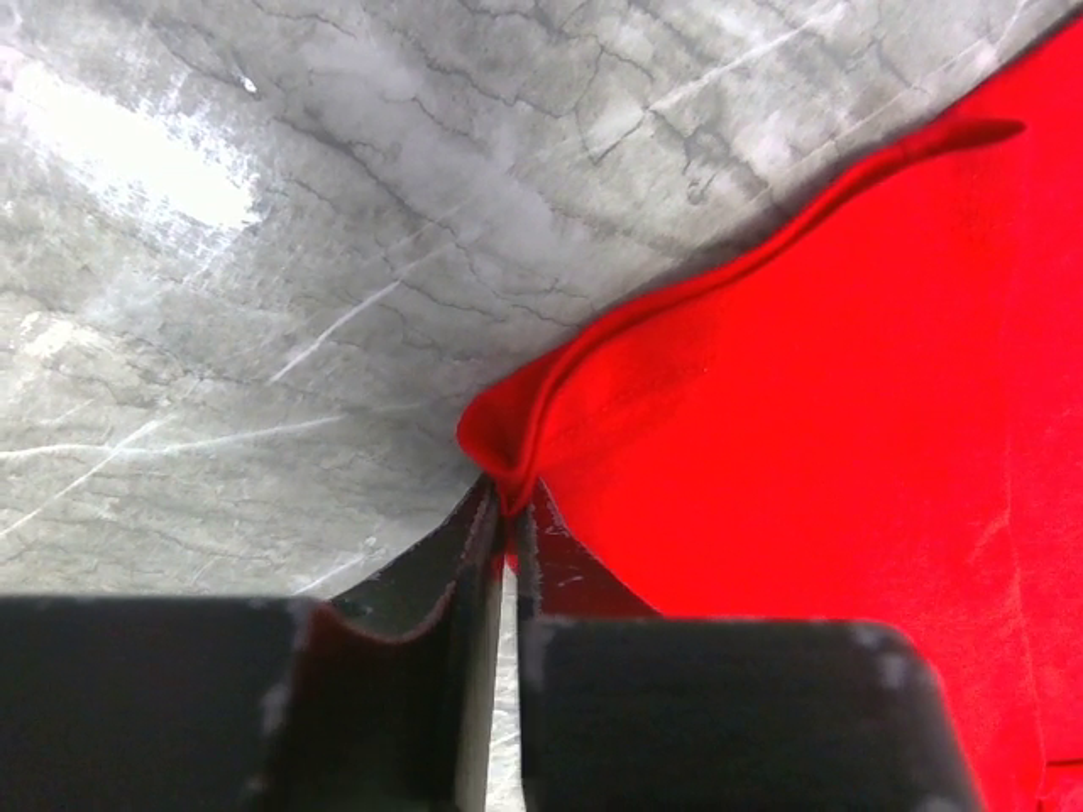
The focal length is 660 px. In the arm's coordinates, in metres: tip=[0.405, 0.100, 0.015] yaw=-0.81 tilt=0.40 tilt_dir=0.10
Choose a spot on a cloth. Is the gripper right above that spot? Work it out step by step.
Cloth: at (813, 373)
Where the gripper would land: (512, 486)
Offset right in the picture ~ 0.069 m
Offset up in the picture ~ 0.023 m
Picture right, in the arm's axes = (cos(yaw), sin(yaw)) = (cos(-0.81), sin(-0.81)) = (0.689, -0.724)
Picture up, in the arm's axes = (-sin(yaw), cos(yaw)) = (0.724, 0.689)
Move = offset right * picture right + offset up * picture up = 0.069 * (0.689, -0.724) + 0.023 * (0.724, 0.689) = (0.064, -0.034) m
Target = tip + move = (0.405, 0.100) + (0.064, -0.034) = (0.469, 0.066) m
Distance to move = sqrt(0.064**2 + (-0.034)**2) = 0.072 m
Lined up (within 0.02 m)? 0.072 >= 0.02, so no
